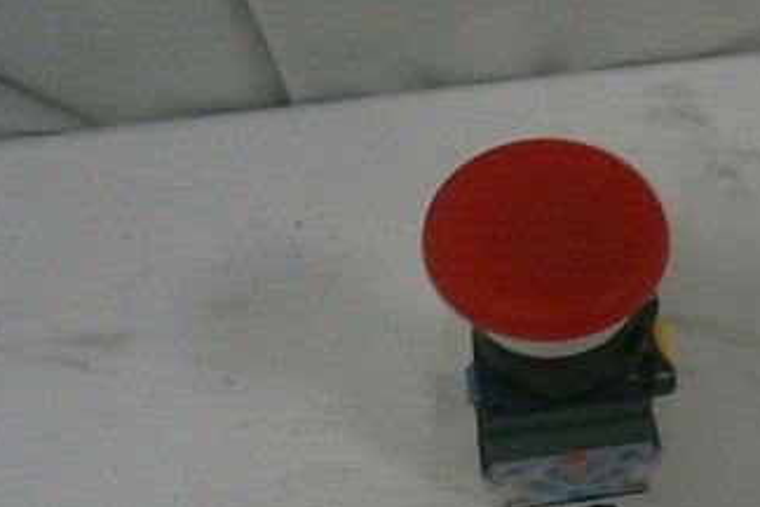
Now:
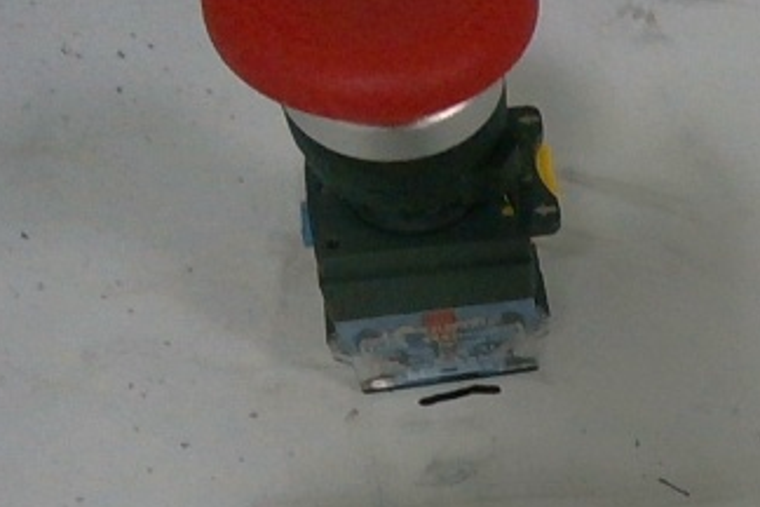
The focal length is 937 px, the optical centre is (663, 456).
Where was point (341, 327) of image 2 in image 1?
[495, 467]
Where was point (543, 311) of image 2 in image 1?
[656, 448]
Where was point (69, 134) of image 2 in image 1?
[260, 294]
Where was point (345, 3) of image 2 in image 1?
[525, 247]
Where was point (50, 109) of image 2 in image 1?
[244, 272]
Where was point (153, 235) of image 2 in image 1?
[330, 379]
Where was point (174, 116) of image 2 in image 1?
[343, 275]
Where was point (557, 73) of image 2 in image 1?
hidden
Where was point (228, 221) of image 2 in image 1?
[390, 366]
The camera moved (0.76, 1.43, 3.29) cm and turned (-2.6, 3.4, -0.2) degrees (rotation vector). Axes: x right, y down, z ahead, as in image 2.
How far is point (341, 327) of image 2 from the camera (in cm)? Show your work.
Match in image 1: (495, 467)
Lens distortion: small
With the camera's turn undone = (495, 467) rotated by (2.6, -3.4, 0.2) degrees = (437, 424)
Disparity in y = 424 − 327 = 97 px
Pixels from centre = 424 − 456 = -32 px
Depth = (focal length × move down − pixels from centre × move ahead) ÷ disparity = (937 × 1.43 − (-32) × 3.29) ÷ 97 = (1339.91 − (-105.28)) ÷ 97 = 1445.19 ÷ 97 = 14.9 cm
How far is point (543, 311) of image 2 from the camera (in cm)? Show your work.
Match in image 1: (656, 448)
Lens distortion: small
With the camera's turn undone = (656, 448) rotated by (2.6, -3.4, 0.2) degrees = (600, 405)
Disparity in y = 405 − 311 = 94 px
Pixels from centre = 405 − 456 = -51 px
Depth = (focal length × move down − pixels from centre × move ahead) ÷ disparity = (937 × 1.43 − (-51) × 3.29) ÷ 94 = (1339.91 − (-167.79)) ÷ 94 = 1507.7 ÷ 94 = 16.0 cm
